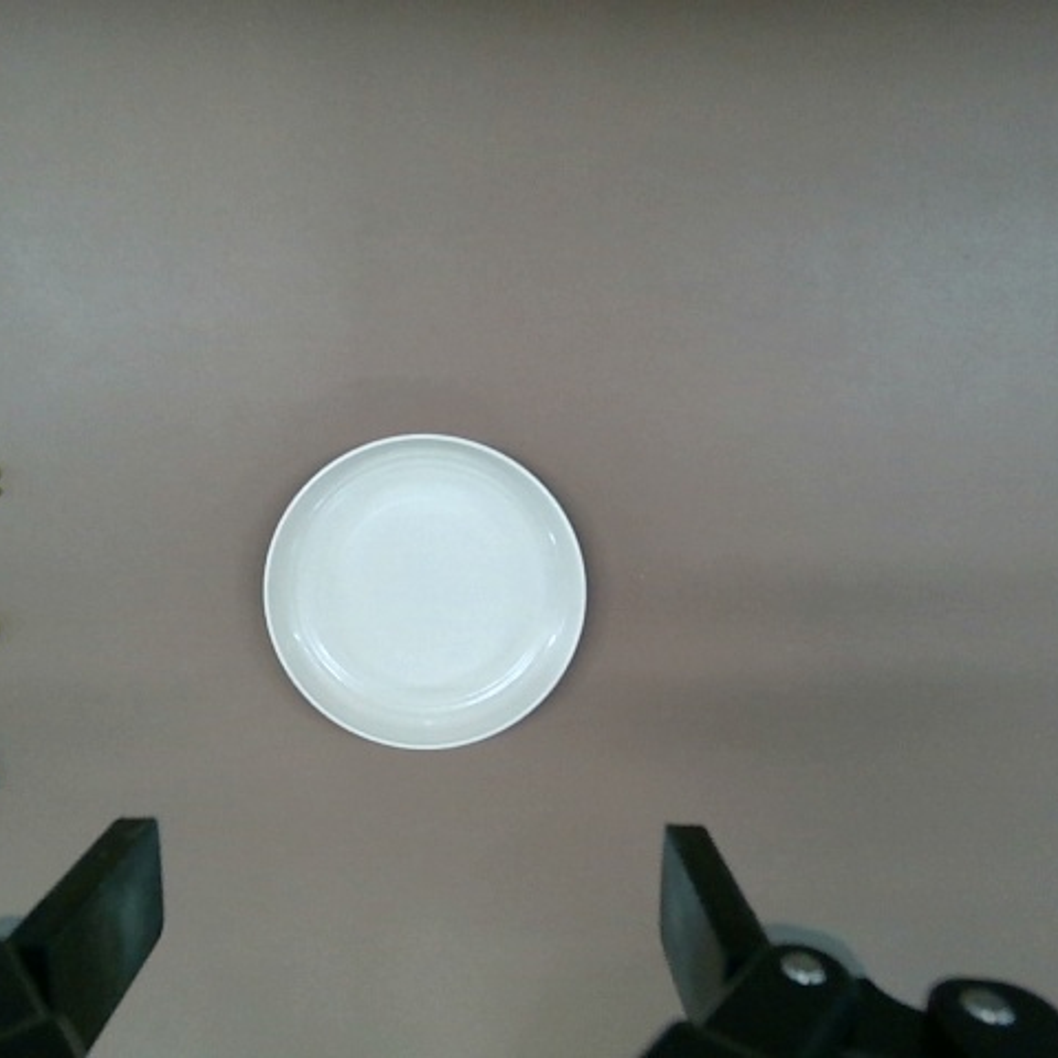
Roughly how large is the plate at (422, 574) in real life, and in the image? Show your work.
Physical span ≈ 19.8 cm
Opposite edges: (265, 591), (585, 591)
Span in the image = 585 − 265 = 320 px
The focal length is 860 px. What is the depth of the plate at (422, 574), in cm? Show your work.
Depth = focal length × physical span ÷ span in the image = 860 × 19.8 ÷ 320 = 53.2 cm
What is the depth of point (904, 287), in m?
0.519
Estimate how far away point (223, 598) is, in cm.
55.2
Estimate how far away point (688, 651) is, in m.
0.553
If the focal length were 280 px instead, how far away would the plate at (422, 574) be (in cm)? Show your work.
Depth = focal length × physical span ÷ span in the image = 280 × 19.8 ÷ 320 = 17.3 cm
